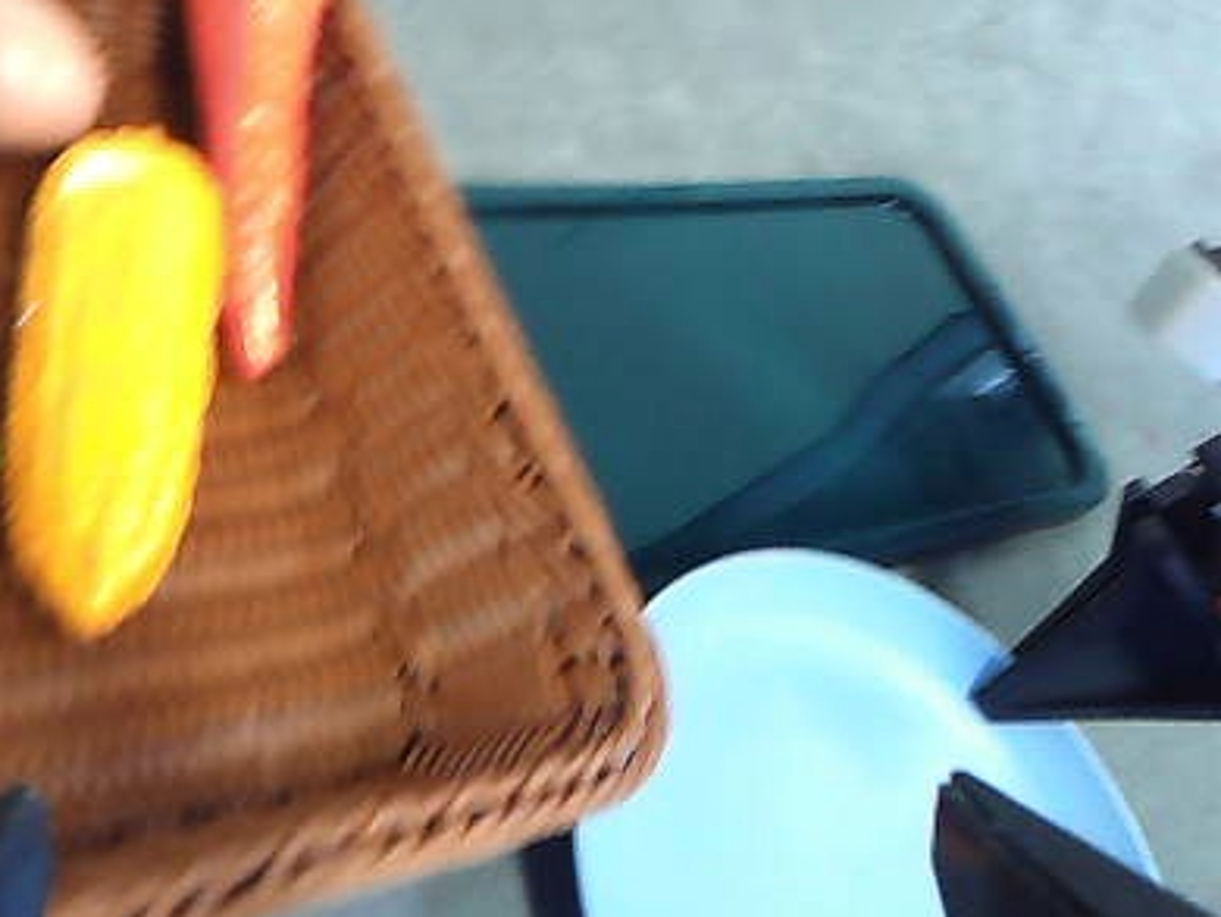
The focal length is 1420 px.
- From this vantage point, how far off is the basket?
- roughly 0.365 m
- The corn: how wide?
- roughly 0.047 m
